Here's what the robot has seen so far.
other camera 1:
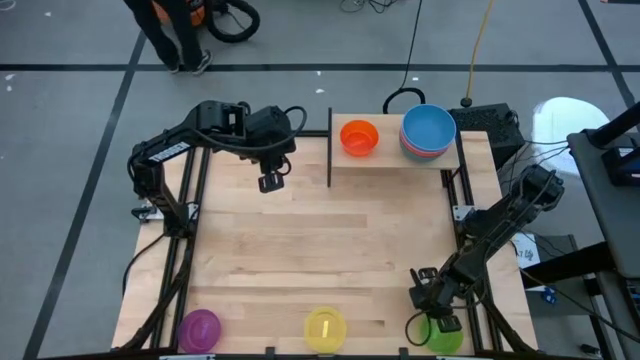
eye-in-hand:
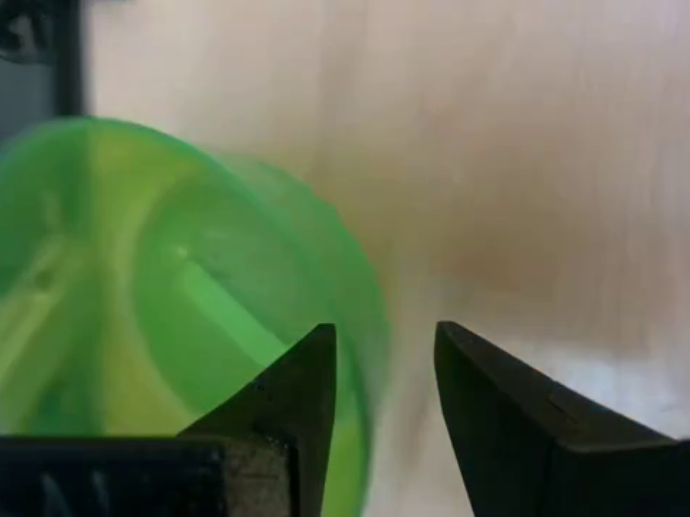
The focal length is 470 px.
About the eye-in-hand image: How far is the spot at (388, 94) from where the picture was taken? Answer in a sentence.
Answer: The spot at (388, 94) sits about 12.7 centimetres away.
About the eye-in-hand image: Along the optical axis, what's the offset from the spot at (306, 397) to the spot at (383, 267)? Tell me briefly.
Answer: 7.3 centimetres.
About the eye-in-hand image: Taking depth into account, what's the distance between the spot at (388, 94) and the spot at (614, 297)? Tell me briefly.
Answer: ~7.9 centimetres
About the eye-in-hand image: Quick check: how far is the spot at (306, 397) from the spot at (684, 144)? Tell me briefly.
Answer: Straight line: 9.9 centimetres.
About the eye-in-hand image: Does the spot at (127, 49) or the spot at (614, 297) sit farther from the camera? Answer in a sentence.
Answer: The spot at (127, 49) is more distant.
